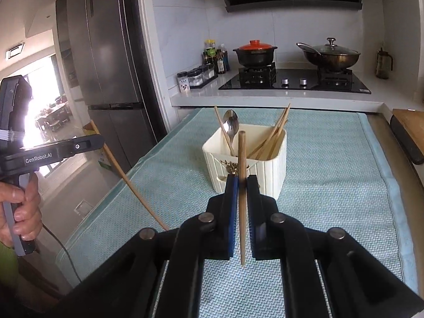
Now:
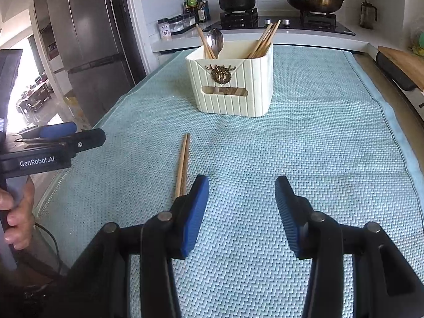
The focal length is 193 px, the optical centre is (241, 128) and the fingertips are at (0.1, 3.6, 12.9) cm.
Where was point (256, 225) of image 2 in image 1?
[256, 304]
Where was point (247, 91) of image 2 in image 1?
[259, 185]
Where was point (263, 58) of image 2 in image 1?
[276, 158]
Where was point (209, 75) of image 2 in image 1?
[224, 168]
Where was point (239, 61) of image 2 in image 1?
[252, 161]
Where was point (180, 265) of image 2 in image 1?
out of view
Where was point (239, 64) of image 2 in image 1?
[252, 164]
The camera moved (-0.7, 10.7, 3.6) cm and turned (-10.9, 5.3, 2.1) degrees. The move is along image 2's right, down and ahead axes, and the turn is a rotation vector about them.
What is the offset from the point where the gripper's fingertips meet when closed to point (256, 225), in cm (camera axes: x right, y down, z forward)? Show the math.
In image 1: (256, 304)
Lens distortion: too large to triangulate
Estimated depth: about 21.8 cm
Right of the camera: about 2.0 cm
Down from the camera: about 12.2 cm
Offset = (right, down, depth) - fingertips = (2.0, 12.2, 21.8) - (0.1, 3.6, 12.9) = (1.9, 8.6, 8.9) cm
Would closing now pinch that exact spot? no
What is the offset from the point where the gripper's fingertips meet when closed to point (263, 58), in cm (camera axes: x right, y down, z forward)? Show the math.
In image 1: (276, 158)
Lens distortion: too large to triangulate
Estimated depth: about 31.3 cm
Right of the camera: about 3.9 cm
Down from the camera: about -12.1 cm
Offset = (right, down, depth) - fingertips = (3.9, -12.1, 31.3) - (0.1, 3.6, 12.9) = (3.8, -15.7, 18.4) cm
Would closing now pinch that exact spot? no
